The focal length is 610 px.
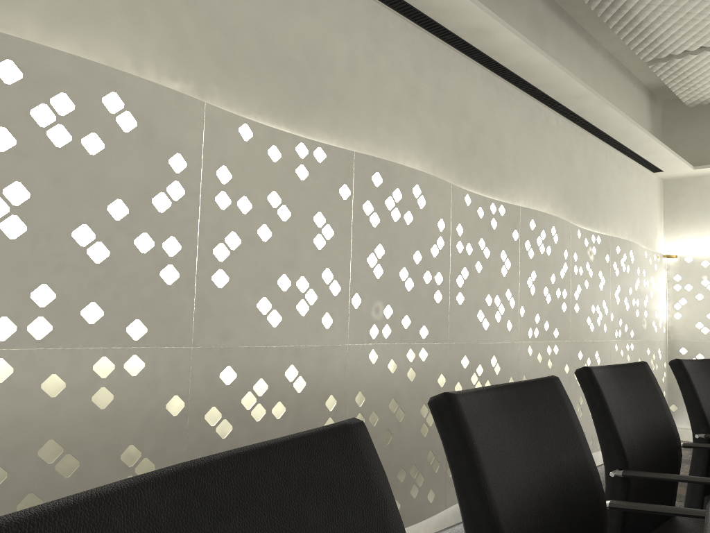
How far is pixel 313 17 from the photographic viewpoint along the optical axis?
6.72ft

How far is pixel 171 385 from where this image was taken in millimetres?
1551

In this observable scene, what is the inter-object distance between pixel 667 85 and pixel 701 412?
3129 mm

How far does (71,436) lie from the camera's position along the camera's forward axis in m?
1.37

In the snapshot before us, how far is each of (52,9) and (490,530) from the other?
142cm

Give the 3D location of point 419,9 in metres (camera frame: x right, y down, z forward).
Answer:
(0.24, -0.98, 2.34)

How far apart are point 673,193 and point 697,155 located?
1.07ft

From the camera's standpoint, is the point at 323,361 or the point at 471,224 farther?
the point at 471,224

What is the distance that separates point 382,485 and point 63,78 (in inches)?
47.9

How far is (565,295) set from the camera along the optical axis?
136 inches

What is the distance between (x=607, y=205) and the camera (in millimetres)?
3997

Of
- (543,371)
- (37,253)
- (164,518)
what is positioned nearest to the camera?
(164,518)

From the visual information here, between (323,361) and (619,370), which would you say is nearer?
(619,370)

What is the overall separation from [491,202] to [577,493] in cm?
195

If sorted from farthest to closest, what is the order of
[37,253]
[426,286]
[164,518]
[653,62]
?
[653,62] > [426,286] > [37,253] > [164,518]

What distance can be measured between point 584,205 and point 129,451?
9.99 ft

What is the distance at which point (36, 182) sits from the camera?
1320 mm

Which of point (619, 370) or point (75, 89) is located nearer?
point (75, 89)

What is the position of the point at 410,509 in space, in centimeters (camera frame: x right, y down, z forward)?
(20, 88, 222)

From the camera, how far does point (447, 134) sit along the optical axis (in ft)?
8.61

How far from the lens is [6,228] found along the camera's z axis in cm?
133

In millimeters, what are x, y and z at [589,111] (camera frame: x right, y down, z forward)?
(1290, -854, 3389)

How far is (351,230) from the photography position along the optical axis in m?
2.06
